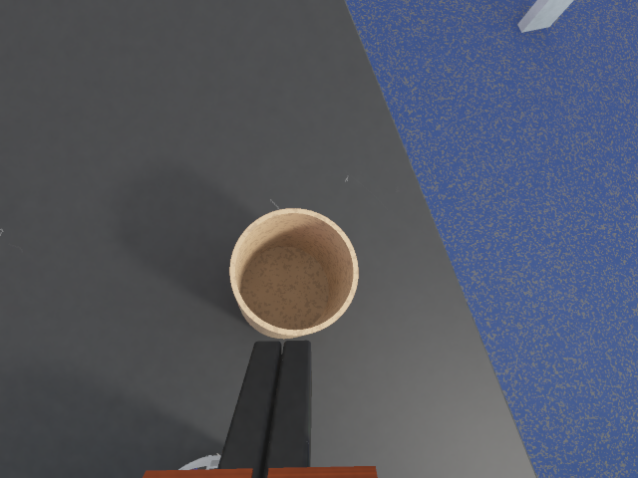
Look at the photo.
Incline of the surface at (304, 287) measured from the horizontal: 0 degrees
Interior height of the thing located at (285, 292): 3 inches
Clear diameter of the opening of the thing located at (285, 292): 2 inches
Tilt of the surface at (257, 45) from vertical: 90 degrees
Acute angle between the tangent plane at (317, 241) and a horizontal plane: 90 degrees
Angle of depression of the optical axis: 73 degrees
